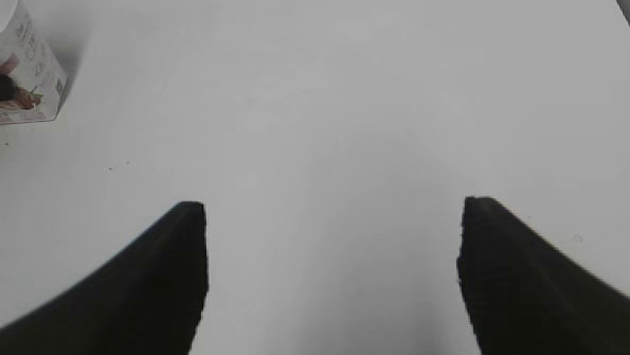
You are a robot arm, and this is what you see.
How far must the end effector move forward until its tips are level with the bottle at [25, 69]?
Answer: 28.3 cm
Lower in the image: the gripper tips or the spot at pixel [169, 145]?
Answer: the gripper tips
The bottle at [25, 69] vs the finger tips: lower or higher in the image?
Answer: higher
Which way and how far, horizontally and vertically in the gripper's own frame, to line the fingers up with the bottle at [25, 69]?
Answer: 22.7 cm to the left and 4.9 cm down
